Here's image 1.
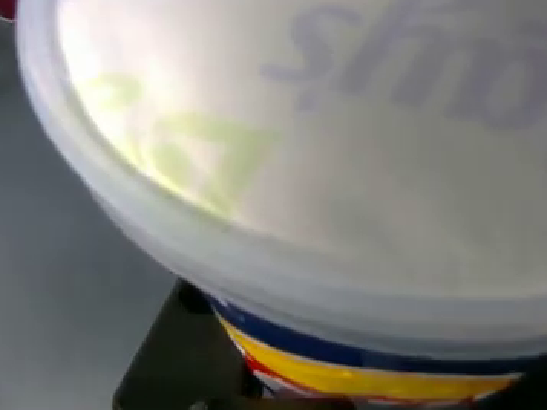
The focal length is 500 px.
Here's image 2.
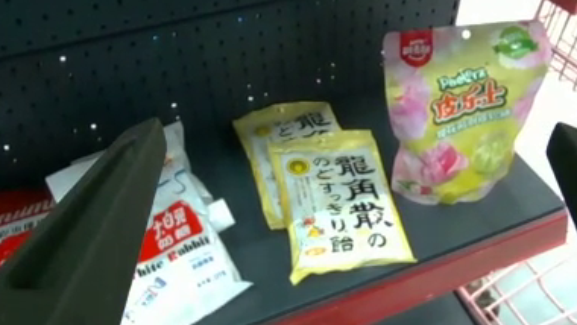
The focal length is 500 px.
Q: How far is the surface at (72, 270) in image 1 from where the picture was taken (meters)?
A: Roughly 0.261 m
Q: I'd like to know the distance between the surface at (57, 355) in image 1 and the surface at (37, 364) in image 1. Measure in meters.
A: Roughly 0.009 m
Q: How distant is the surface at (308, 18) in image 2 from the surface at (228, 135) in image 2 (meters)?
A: Roughly 0.184 m
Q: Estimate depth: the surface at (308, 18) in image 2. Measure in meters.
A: Roughly 0.626 m
